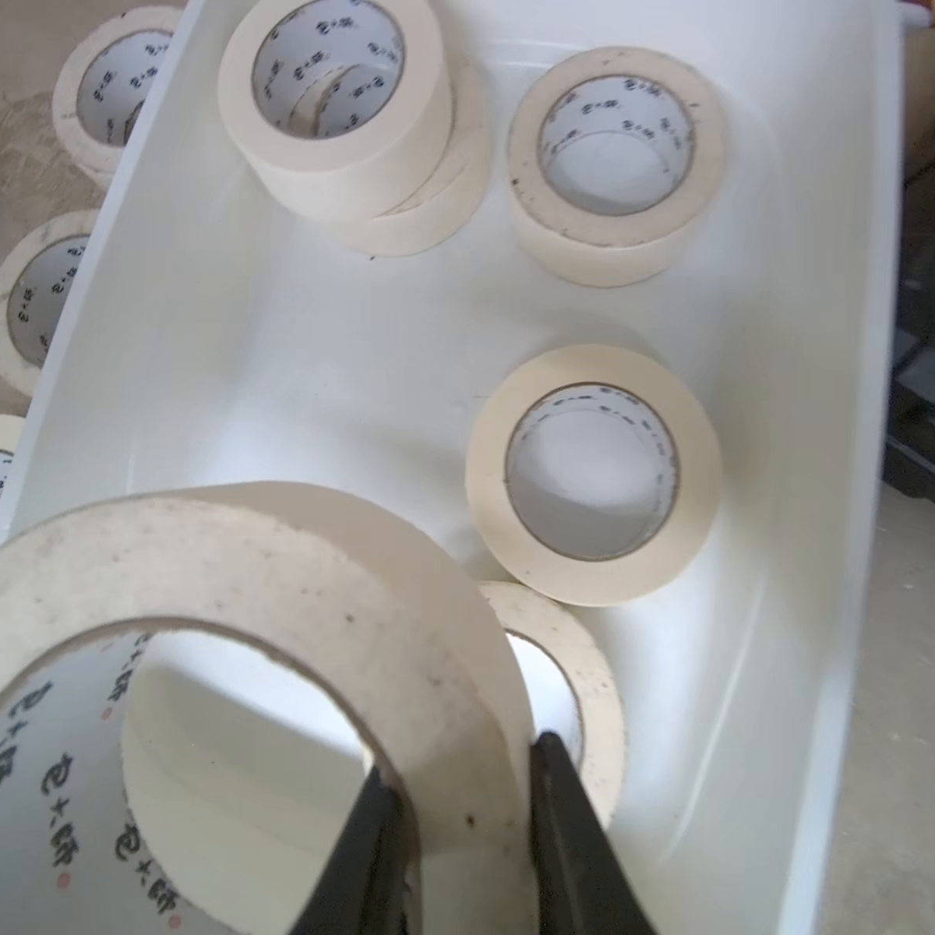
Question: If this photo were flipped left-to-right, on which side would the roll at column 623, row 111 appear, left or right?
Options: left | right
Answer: left

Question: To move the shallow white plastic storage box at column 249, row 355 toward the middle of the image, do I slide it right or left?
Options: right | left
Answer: right

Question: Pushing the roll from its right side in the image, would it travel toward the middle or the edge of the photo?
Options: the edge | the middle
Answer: the middle

